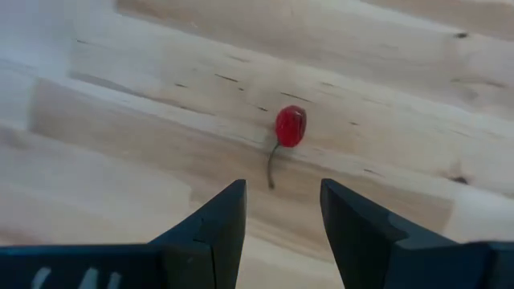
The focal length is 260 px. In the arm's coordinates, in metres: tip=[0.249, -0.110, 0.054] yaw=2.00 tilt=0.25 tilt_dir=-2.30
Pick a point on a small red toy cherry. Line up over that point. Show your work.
Small red toy cherry: pixel (290, 127)
Spot straight below the gripper: (287, 160)
Error right in the image ~ 0.001 m
Error up in the image ~ 0.024 m
Image right, in the arm's axes = (cos(yaw), sin(yaw)) = (cos(2.00), sin(2.00)) = (-0.416, 0.909)
Image up, in the arm's axes = (-sin(yaw), cos(yaw)) = (-0.909, -0.416)
Move = error right * image right + error up * image up = 0.001 * (-0.416, 0.909) + 0.024 * (-0.909, -0.416) = (-0.022, -0.009) m
Goal = tip + move = (0.249, -0.110) + (-0.022, -0.009) = (0.227, -0.119) m
Distance to move = sqrt((-0.022)**2 + (-0.009)**2) = 0.024 m
Lined up already (within 0.02 m)? 0.024 >= 0.02, so no
